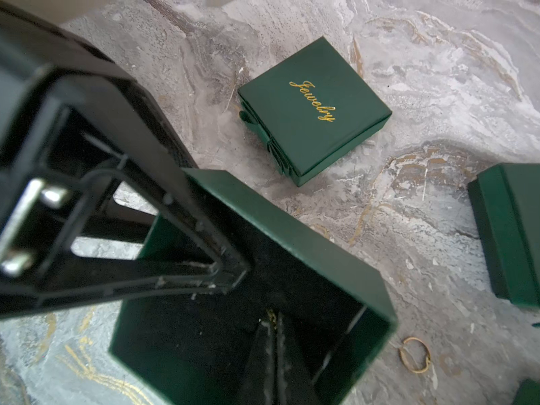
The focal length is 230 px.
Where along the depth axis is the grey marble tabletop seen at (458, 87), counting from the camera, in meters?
0.206 metres
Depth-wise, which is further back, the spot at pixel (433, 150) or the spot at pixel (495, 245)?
the spot at pixel (433, 150)
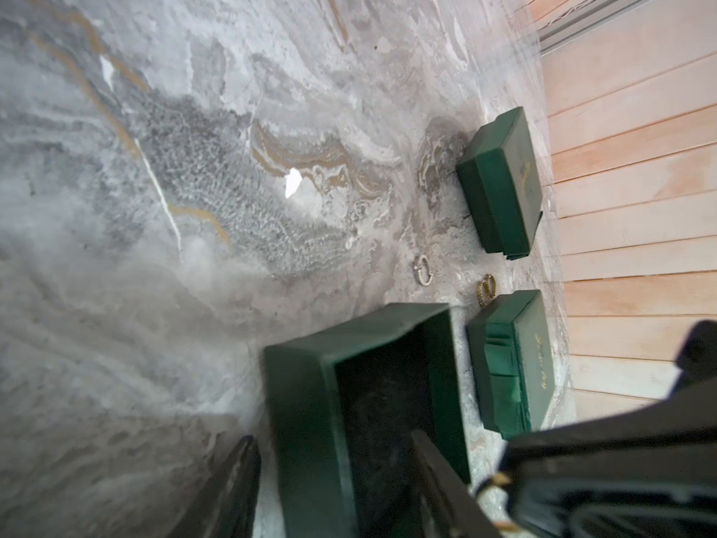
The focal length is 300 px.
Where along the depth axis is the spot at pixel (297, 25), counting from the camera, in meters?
0.127 metres
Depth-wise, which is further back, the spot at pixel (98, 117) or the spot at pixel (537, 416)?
the spot at pixel (537, 416)
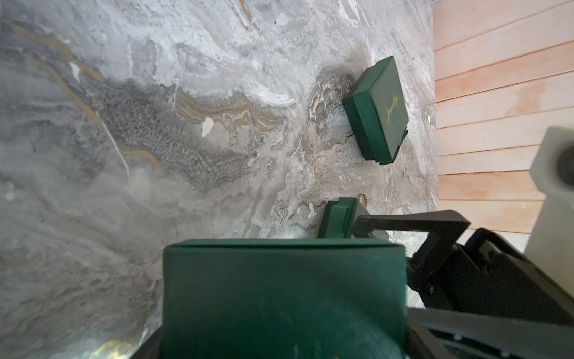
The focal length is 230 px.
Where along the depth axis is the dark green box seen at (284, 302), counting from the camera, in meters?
0.069 metres
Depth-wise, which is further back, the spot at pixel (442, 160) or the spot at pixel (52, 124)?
the spot at pixel (442, 160)
